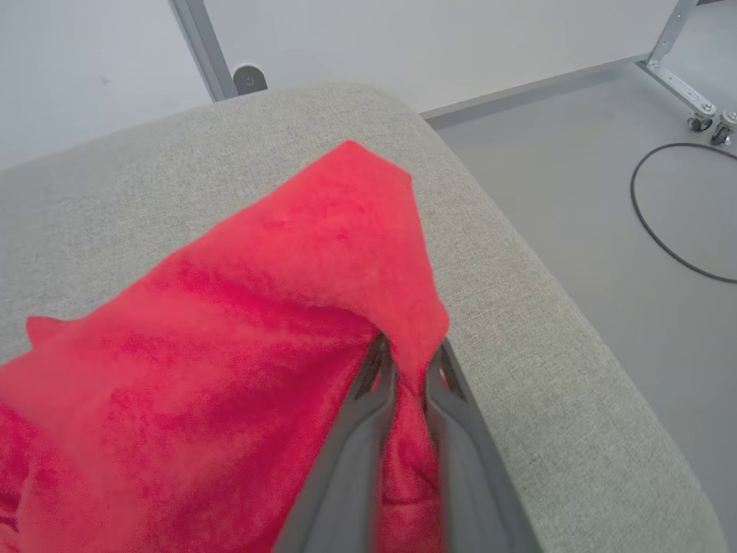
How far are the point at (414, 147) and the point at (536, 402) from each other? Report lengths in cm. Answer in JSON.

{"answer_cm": 21.4}

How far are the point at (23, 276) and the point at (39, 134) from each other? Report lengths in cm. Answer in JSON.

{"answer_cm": 32.9}

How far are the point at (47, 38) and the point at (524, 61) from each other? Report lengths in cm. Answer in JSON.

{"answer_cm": 72.7}

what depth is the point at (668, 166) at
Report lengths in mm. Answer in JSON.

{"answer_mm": 658}

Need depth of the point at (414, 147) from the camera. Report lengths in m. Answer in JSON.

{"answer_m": 0.310}

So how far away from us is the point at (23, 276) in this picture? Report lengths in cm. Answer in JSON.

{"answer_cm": 24.9}

